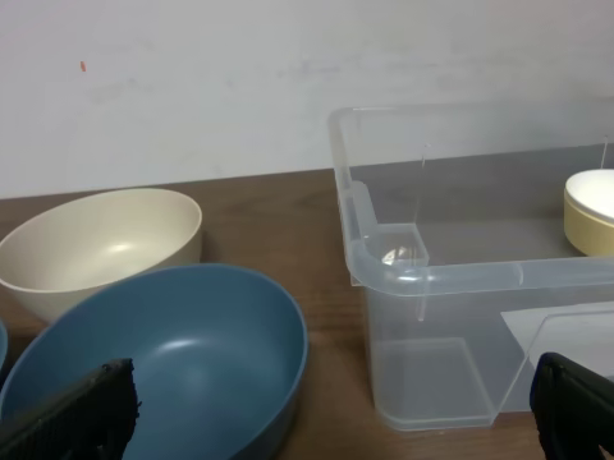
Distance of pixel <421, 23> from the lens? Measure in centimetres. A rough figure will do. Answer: about 51 cm
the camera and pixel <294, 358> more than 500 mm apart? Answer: no
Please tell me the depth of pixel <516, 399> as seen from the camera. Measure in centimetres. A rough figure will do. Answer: about 25 cm
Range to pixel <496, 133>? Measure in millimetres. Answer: about 392 mm
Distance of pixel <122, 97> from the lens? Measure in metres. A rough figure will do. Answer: about 0.53 m
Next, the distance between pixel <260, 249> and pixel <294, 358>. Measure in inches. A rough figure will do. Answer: about 8 in
